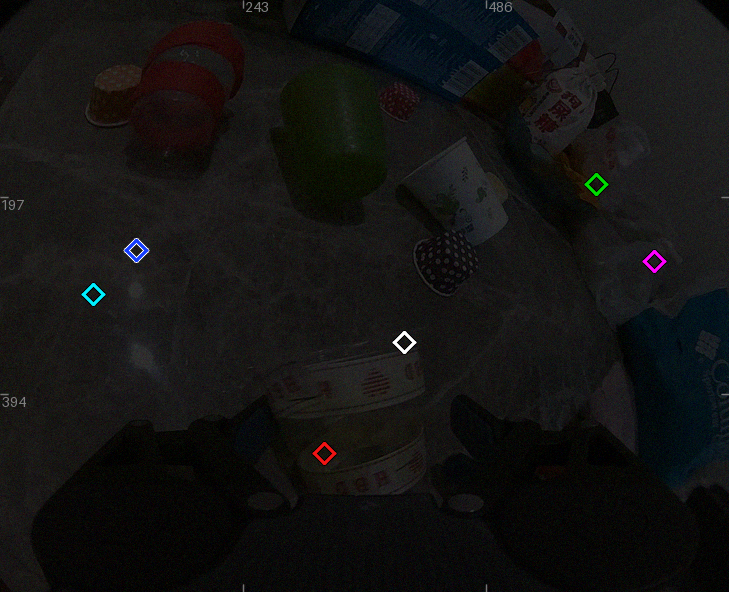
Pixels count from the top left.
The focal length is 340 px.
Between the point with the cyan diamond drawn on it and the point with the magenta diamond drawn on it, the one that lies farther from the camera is the point with the magenta diamond drawn on it.
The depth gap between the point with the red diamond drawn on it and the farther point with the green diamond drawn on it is 12.9 inches.
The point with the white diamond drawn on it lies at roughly 8.5 inches from the camera.
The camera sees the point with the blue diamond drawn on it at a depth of 5.5 inches.
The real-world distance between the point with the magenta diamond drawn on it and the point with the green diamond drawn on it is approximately 8.0 inches.
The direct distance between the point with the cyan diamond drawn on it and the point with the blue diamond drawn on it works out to 1.3 inches.
